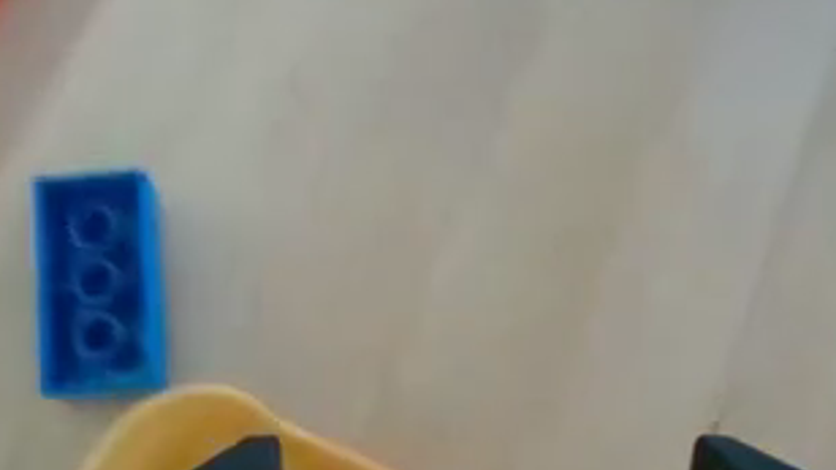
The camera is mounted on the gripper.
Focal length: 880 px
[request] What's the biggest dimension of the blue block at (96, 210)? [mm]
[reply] 66 millimetres.
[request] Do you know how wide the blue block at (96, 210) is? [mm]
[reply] 35 millimetres.
